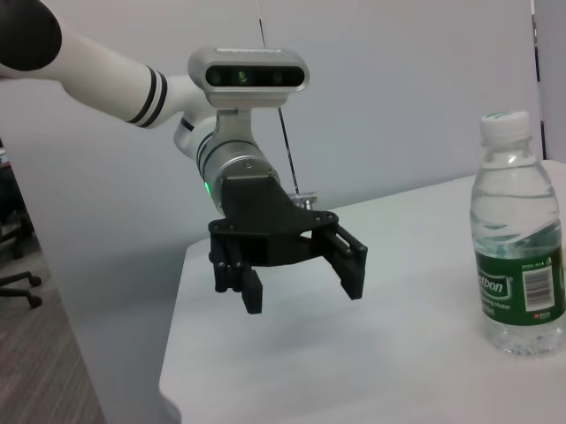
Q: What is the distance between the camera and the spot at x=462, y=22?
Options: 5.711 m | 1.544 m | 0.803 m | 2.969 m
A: 0.803 m
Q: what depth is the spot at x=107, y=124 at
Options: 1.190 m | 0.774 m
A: 0.774 m
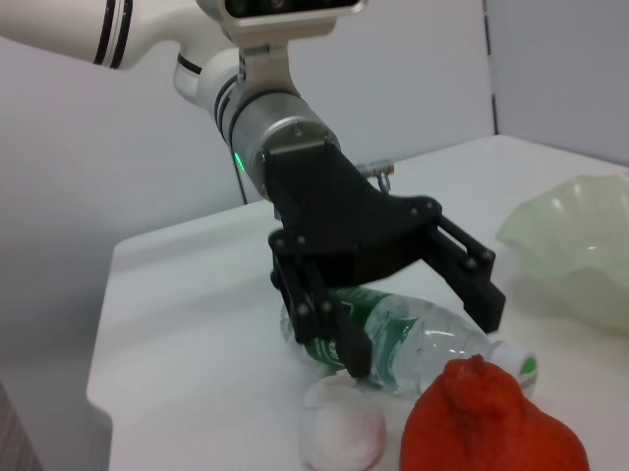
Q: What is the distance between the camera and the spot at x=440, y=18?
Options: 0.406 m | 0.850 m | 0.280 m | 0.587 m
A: 0.850 m
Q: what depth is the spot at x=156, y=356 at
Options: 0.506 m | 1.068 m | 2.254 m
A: 0.506 m
